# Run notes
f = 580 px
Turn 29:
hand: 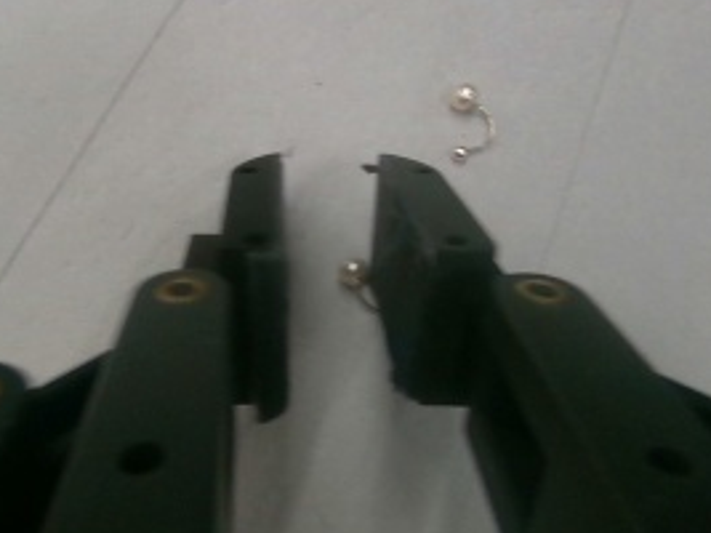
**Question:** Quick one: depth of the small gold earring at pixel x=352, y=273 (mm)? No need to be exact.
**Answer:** The camera is 109mm from the small gold earring at pixel x=352, y=273.

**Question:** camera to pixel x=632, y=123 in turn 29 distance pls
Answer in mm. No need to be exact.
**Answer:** Estimated at 129mm.

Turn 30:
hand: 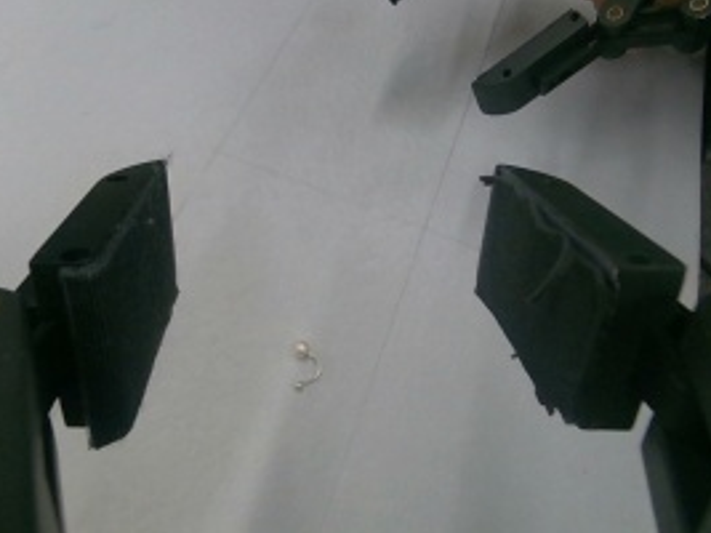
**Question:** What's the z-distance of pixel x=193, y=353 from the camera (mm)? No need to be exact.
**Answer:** 194mm, roughly.

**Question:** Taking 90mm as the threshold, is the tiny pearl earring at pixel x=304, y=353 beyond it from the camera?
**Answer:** Yes.

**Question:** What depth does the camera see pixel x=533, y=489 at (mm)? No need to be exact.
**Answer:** I'd say 192mm.

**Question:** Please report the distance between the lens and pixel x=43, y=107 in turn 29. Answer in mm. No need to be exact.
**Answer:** Roughly 112mm.

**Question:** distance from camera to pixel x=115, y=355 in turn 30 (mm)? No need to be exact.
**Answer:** It's about 80mm away.

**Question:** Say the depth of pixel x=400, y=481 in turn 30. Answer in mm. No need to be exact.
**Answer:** The depth is 186mm.

